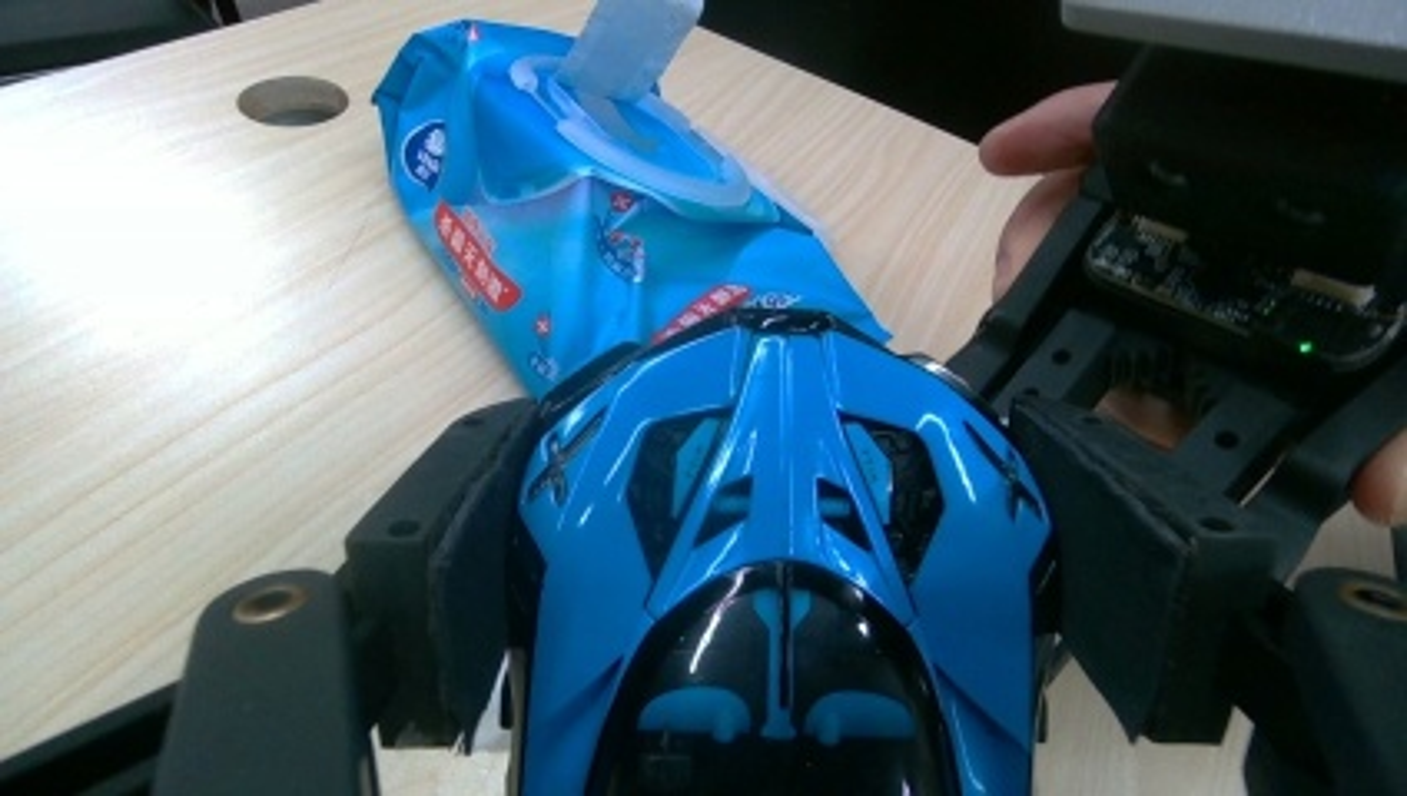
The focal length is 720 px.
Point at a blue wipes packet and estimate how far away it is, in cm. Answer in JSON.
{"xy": [602, 233], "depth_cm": 22.2}
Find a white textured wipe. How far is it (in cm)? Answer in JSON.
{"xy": [618, 58], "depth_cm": 26.0}
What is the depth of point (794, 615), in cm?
7.1
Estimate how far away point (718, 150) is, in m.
0.282
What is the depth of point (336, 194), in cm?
31.2
